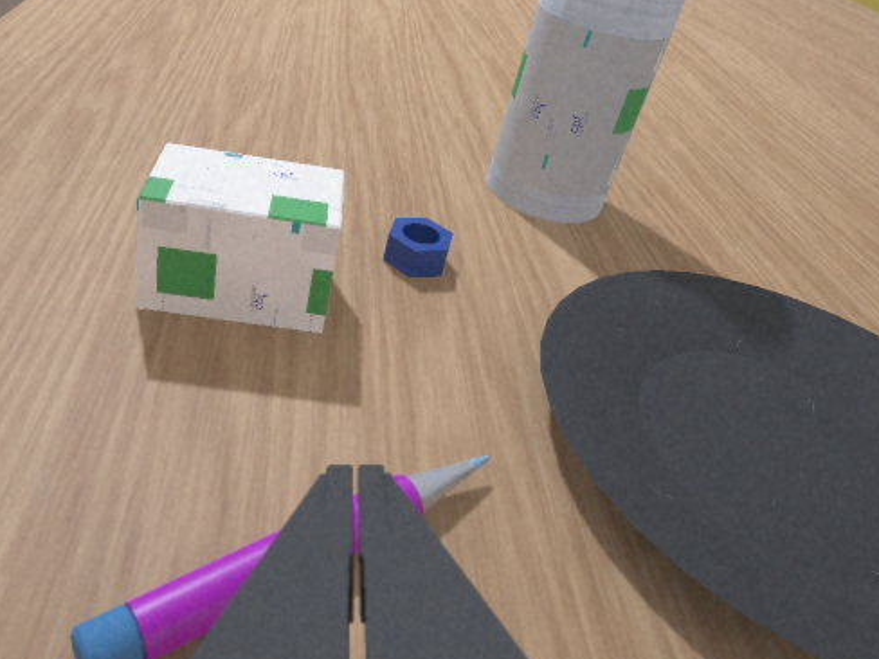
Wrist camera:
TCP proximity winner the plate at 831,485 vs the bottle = plate
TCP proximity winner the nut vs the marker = marker
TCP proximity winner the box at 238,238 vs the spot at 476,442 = spot at 476,442
